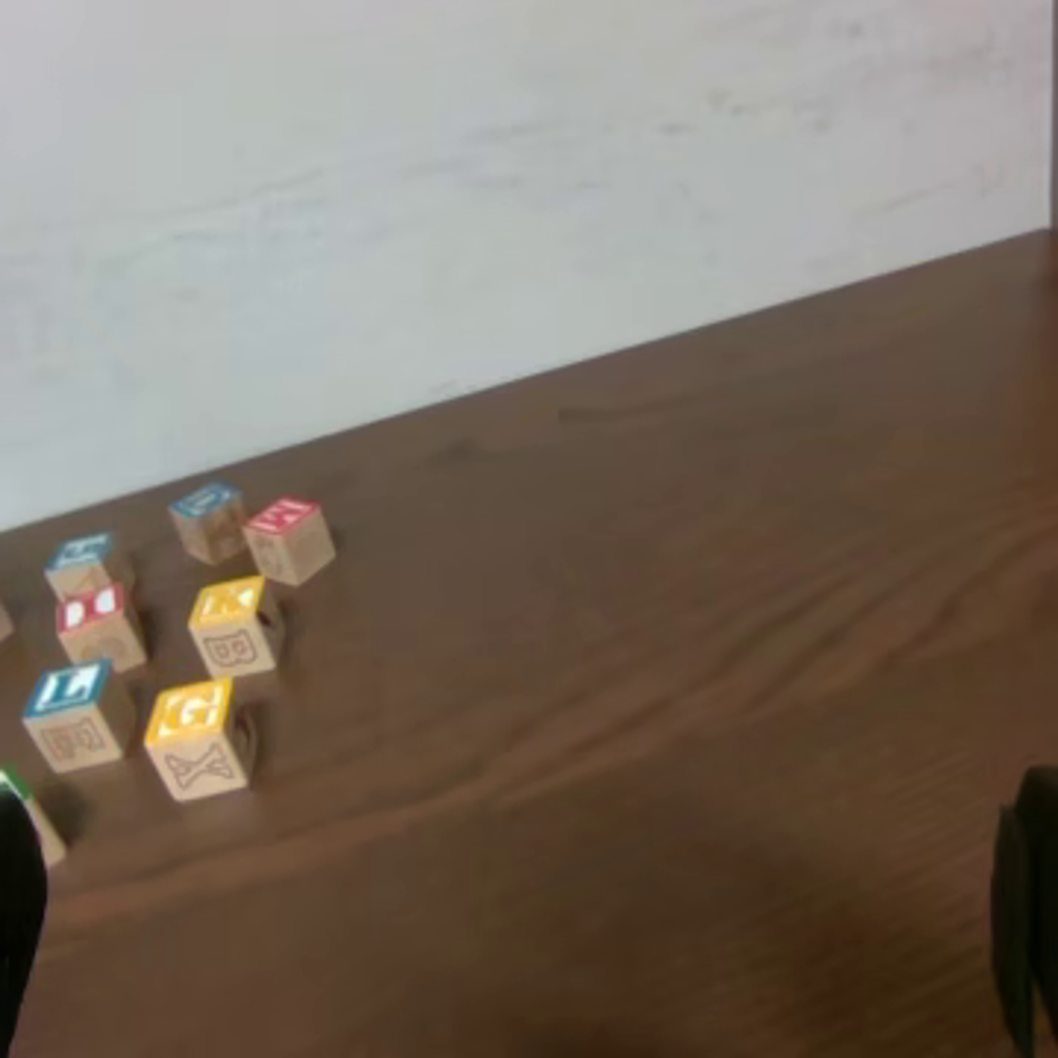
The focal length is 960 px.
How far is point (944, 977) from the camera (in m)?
0.24
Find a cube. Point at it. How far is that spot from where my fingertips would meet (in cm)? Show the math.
Where the fingertips would meet: pixel (500, 875), depth ≈ 9.5 cm
Cube: pixel (77, 715), depth ≈ 36.9 cm
Forward = object depth − fingertip depth = 36.9 − 9.5 = 27.4 cm
Right of the fingertips ≈ -16.5 cm
Down from the fingertips ≈ 3.9 cm
Straight-line distance = √(forward² + right² + down²) = √(27.4² + (-16.5)² + 3.9²) = 32.2 cm
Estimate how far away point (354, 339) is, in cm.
59.7
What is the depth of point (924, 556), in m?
0.39
